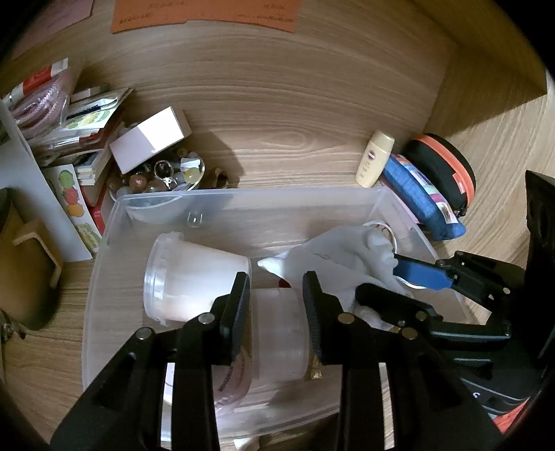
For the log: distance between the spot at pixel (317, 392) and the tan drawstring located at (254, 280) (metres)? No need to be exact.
not visible

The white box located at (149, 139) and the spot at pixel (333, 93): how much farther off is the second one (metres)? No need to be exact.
0.09

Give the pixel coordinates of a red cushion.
not in the image

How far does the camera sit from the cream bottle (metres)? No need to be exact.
0.30

